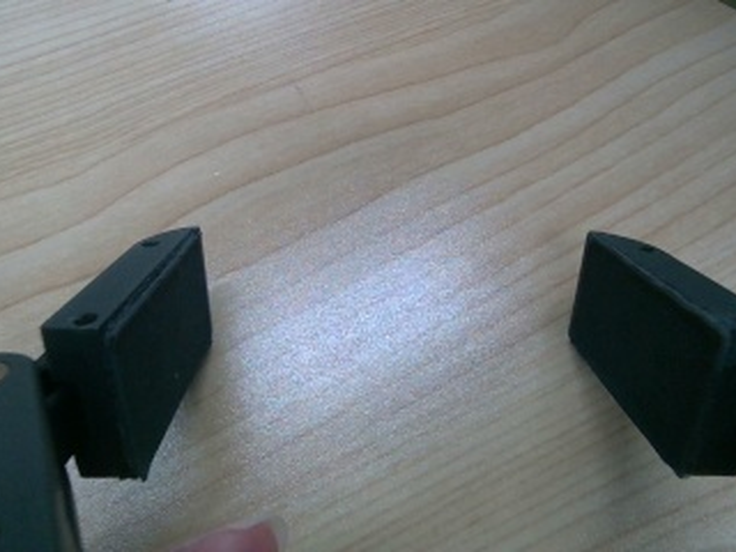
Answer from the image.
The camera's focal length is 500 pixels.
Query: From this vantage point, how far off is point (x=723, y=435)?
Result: 71 mm
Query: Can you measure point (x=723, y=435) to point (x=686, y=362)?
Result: 11 mm
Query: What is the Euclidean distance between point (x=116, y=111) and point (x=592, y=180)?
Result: 122 mm
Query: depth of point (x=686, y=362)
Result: 71 mm
